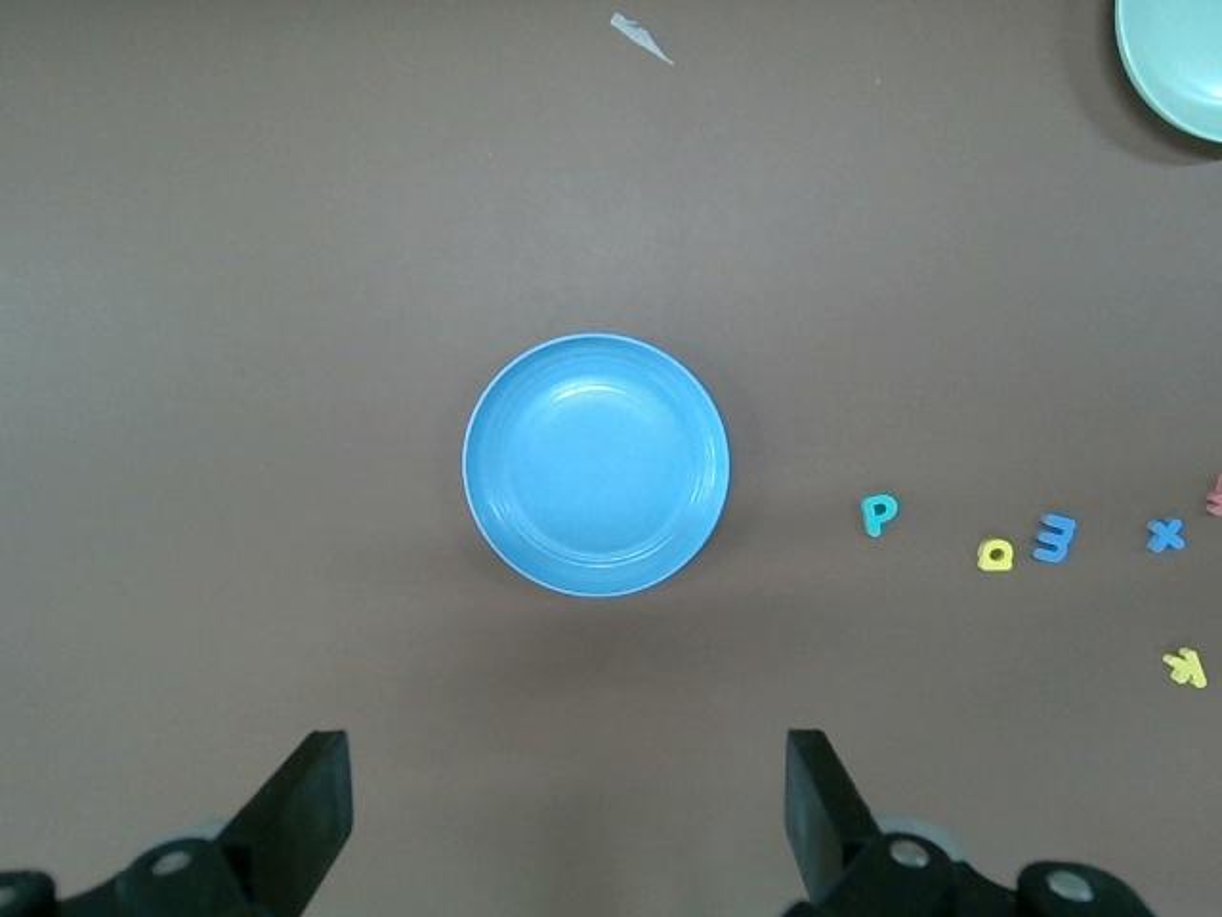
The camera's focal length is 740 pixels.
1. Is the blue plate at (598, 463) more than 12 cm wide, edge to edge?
Yes.
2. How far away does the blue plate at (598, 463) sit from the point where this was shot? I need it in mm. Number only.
566
